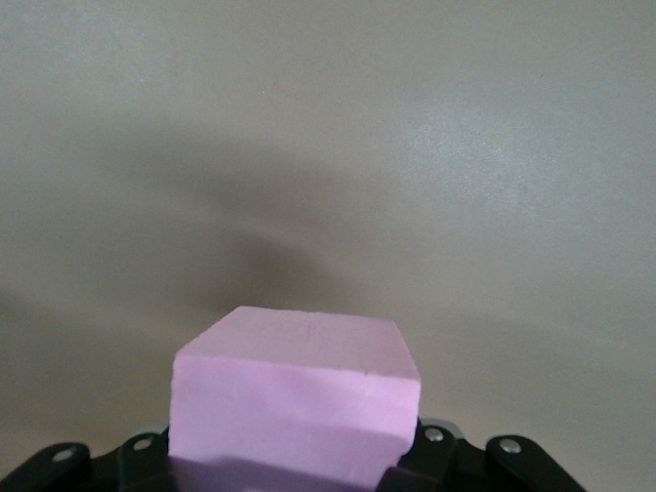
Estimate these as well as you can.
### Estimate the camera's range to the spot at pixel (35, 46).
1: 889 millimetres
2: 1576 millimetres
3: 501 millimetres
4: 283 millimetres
4

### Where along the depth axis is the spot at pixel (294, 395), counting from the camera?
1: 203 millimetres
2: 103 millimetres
2

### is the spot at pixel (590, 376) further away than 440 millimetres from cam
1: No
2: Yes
1

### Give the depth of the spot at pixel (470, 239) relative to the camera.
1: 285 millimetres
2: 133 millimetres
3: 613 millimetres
1

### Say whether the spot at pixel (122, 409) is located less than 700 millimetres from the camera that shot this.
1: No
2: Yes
2

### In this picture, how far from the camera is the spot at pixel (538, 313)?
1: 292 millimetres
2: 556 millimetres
1

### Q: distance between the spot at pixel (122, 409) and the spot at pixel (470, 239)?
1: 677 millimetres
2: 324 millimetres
2

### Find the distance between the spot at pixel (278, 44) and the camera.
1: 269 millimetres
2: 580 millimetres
1

